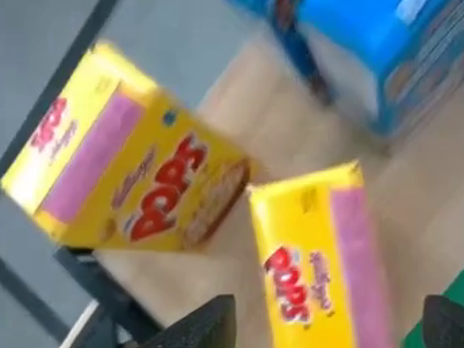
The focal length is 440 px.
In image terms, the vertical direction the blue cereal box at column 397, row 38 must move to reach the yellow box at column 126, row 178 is down.
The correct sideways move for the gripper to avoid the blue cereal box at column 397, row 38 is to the left.
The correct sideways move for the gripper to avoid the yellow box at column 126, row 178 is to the right.
